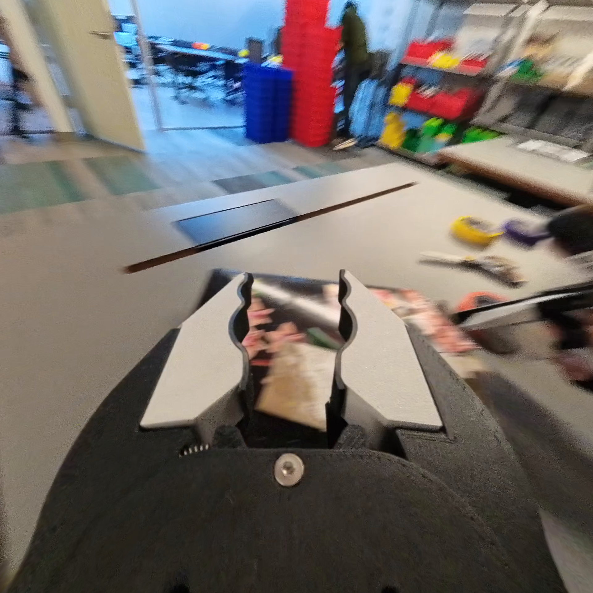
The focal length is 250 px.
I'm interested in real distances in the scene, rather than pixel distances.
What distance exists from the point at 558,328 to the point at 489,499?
29.9 cm

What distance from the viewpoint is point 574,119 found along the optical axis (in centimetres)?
276.0

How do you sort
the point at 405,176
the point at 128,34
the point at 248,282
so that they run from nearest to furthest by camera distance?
1. the point at 248,282
2. the point at 405,176
3. the point at 128,34

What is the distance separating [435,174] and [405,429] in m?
4.440

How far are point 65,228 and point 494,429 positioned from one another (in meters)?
0.595

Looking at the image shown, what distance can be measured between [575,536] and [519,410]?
10.9 centimetres

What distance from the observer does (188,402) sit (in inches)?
2.65

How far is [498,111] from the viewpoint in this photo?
3.515 metres

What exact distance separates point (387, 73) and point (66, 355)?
528.2 centimetres

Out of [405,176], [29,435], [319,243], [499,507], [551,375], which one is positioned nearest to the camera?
[499,507]

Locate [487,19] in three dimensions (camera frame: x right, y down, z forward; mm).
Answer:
(2500, -3628, 3256)

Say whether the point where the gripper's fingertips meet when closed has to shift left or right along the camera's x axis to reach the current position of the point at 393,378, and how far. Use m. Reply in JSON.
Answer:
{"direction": "right", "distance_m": 0.029}

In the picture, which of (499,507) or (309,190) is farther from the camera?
(309,190)

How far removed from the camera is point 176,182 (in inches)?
92.43

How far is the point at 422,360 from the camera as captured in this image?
0.079 meters

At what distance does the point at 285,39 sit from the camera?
11.085 ft

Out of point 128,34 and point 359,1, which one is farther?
point 359,1

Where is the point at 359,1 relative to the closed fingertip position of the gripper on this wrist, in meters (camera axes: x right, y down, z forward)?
(1.022, -4.762, 3.870)

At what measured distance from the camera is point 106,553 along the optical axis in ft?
0.132

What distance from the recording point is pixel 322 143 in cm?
397.3

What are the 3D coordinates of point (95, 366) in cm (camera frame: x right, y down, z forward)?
(-21.6, 7.6, 26.8)

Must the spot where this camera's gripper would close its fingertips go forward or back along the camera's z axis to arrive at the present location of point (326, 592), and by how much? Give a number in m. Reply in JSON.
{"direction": "back", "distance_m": 0.116}

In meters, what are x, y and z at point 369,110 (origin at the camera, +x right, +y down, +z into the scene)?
(1.214, -3.097, 4.134)

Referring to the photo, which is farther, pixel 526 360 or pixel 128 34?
pixel 128 34

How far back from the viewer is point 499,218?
0.734 metres

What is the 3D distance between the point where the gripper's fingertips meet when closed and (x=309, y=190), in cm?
60.4
